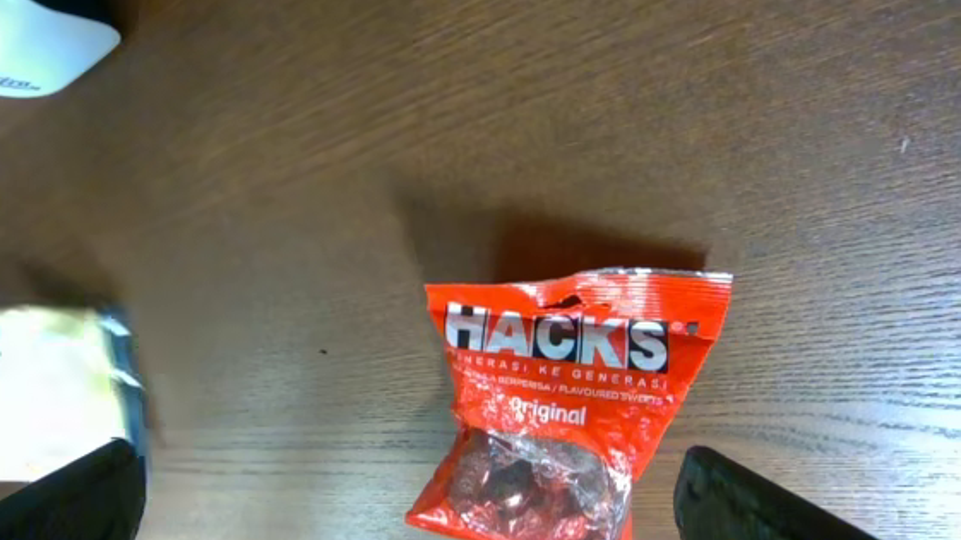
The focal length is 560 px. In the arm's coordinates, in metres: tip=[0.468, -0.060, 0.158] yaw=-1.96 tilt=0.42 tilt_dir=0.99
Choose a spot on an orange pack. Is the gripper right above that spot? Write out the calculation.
Orange pack: pixel (578, 348)
Where the gripper would land: (564, 231)
Error right in the picture ≈ 0.015 m
Error up in the picture ≈ -0.033 m
Picture right, in the arm's axes = (cos(yaw), sin(yaw)) = (cos(-1.96), sin(-1.96)) = (-0.379, -0.925)
Picture up, in the arm's axes = (-sin(yaw), cos(yaw)) = (0.925, -0.379)
Move = error right * picture right + error up * picture up = 0.015 * (-0.379, -0.925) + (-0.033) * (0.925, -0.379) = (-0.036, -0.001) m
Goal = tip + move = (0.468, -0.060) + (-0.036, -0.001) = (0.432, -0.061) m
Distance to move = sqrt((-0.036)^2 + (-0.001)^2) = 0.036 m
Lined up (within 0.02 m)? 0.036 >= 0.02, so no
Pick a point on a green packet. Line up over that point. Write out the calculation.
Green packet: pixel (4, 388)
Where the gripper would land: (564, 231)
Error right in the picture ≈ -0.377 m
Error up in the picture ≈ -0.157 m
Picture right, in the arm's axes = (cos(yaw), sin(yaw)) = (cos(-1.96), sin(-1.96)) = (-0.379, -0.925)
Picture up, in the arm's axes = (-sin(yaw), cos(yaw)) = (0.925, -0.379)
Move = error right * picture right + error up * picture up = -0.377 * (-0.379, -0.925) + (-0.157) * (0.925, -0.379) = (-0.002, 0.408) m
Goal = tip + move = (0.468, -0.060) + (-0.002, 0.408) = (0.466, 0.348) m
Distance to move = sqrt((-0.002)^2 + 0.408^2) = 0.408 m
Lined up to begin with (within 0.02 m)? 0.408 >= 0.02, so no
